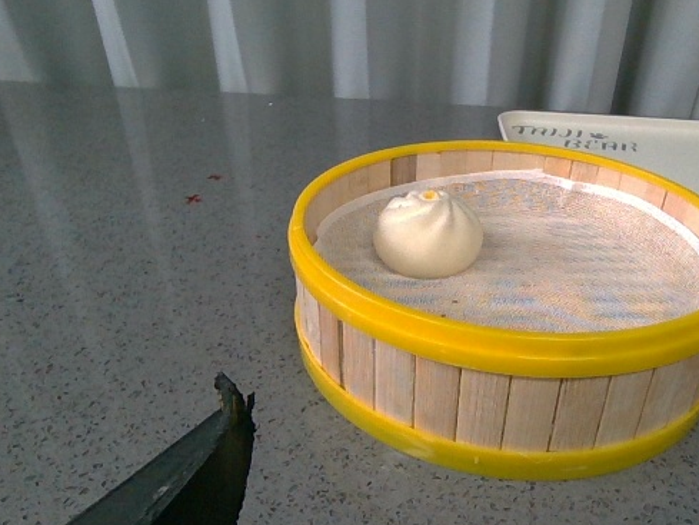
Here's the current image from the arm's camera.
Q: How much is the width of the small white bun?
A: 58 mm
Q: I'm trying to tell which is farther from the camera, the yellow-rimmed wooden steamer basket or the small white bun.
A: the small white bun
